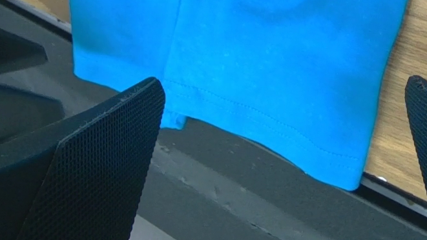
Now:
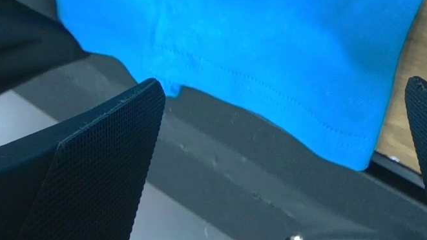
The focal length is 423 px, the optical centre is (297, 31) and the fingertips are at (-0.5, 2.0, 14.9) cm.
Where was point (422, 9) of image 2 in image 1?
[398, 39]
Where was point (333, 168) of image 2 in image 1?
[326, 192]
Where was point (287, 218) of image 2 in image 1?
out of view
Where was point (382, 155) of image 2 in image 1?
[370, 176]
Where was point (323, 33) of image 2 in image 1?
[314, 64]
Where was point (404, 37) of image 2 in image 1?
[384, 64]
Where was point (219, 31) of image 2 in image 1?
[223, 66]
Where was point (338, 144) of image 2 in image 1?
[330, 165]
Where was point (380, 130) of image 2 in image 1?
[368, 151]
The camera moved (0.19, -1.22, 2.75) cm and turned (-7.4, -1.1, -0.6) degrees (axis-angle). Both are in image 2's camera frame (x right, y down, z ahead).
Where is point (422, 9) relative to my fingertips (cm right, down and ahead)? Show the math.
Same point in image 1: (398, 39)
Lens distortion: small
Without the rotation = (398, 39) rotated by (7.4, 1.1, 0.6) degrees = (407, -15)
Shift in y = -15 - 9 = -24 px
Pixels from centre = -15 - 31 = -46 px
Depth = (focal length × move down - pixels from centre × move ahead) / shift = (423 × (-1.22) - (-46) × 2.75) / (-24) = (-516.06 - (-126.5)) / (-24) = -389.56 / (-24) = 16.2 cm
Right of the camera = (x - centre x) × depth / focal length = (422 - 297) × 16.2 / 423 = 4.8 cm
Down from the camera = (y - centre y) × depth / focal length = (9 - 31) × 16.2 / 423 = -0.8 cm
From the fingertips = (right, down, depth) - fingertips = (4.8, -0.8, 16.2) - (-0.5, 2.0, 14.9) = (5.3, -2.8, 1.3) cm
If I closed now, would that point be between the fingertips? no
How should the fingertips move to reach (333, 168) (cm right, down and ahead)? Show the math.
Same point in image 1: (326, 192)
Lens distortion: small
Without the rotation = (326, 192) rotated by (7.4, 1.1, 0.6) degrees = (332, 133)
Shift in y = 133 - 168 = -35 px
Pixels from centre = 133 - 31 = 102 px
Depth = (focal length × move down - pixels from centre × move ahead) / shift = (423 × (-1.22) - 102 × 2.75) / (-35) = (-516.06 - 280.5) / (-35) = -796.56 / (-35) = 22.8 cm
Right of the camera = (x - centre x) × depth / focal length = (333 - 297) × 22.8 / 423 = 1.9 cm
Down from the camera = (y - centre y) × depth / focal length = (168 - 31) × 22.8 / 423 = 7.4 cm
From the fingertips = (right, down, depth) - fingertips = (1.9, 7.4, 22.8) - (-0.5, 2.0, 14.9) = (2.4, 5.4, 7.9) cm
If I closed now, would that point be between the fingertips? no
